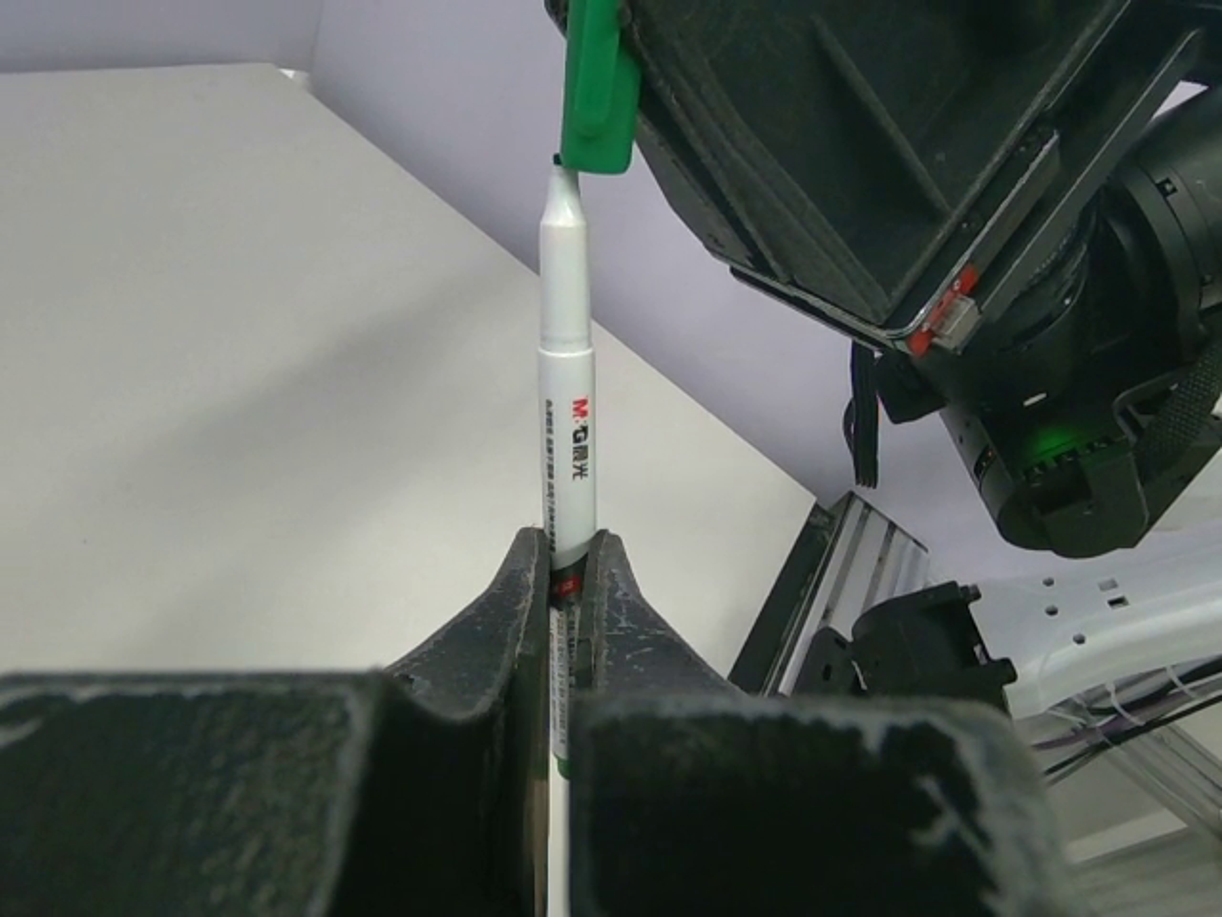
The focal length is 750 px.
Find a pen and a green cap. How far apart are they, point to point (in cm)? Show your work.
Pen: at (566, 344), depth ≈ 12.5 cm
Green cap: at (600, 67), depth ≈ 10.6 cm
Gap across the image ≈ 3.7 cm
Depth gap = 12.5 − 10.6 = 1.9 cm
Distance = √(gap across the image² + depth gap²) = √(3.7² + 1.9²) = 4.2 cm
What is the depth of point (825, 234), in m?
0.137
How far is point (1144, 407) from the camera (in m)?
0.227
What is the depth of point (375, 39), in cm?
74.3
